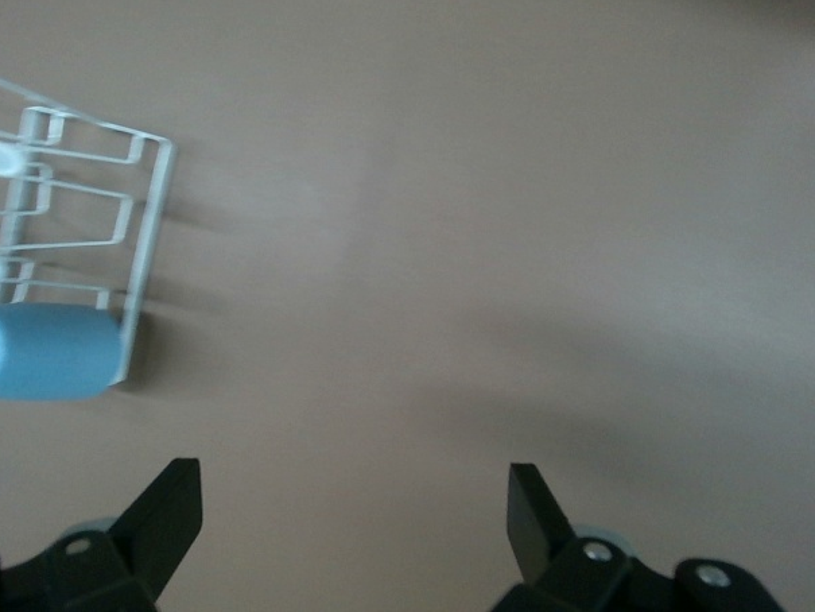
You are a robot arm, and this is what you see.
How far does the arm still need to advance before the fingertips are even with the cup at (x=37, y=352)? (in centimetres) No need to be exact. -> 18 cm
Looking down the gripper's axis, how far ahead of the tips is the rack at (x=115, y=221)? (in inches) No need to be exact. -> 12 in
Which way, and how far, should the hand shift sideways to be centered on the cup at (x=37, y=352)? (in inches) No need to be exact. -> 9 in to the left
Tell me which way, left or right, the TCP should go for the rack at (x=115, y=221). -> left
